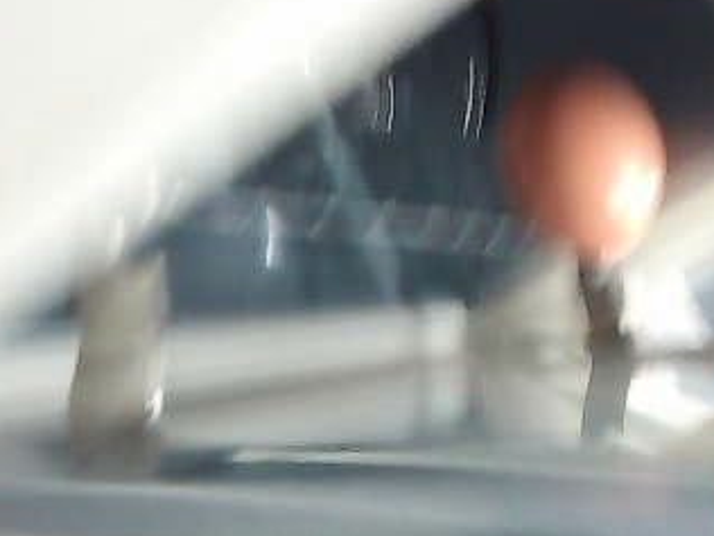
* **Euclidean distance the spot at x=181, y=87 to the spot at x=227, y=91 (m):** 0.005
* **the spot at x=227, y=91 range from camera (m):** 0.119
* **the spot at x=699, y=525 distance from lens (m):** 0.123
* **est. distance the spot at x=123, y=491 to the spot at x=21, y=168 (m):** 0.040
* **depth reading for the spot at x=597, y=487 (m):** 0.126
* **the spot at x=181, y=87 depth (m):** 0.119
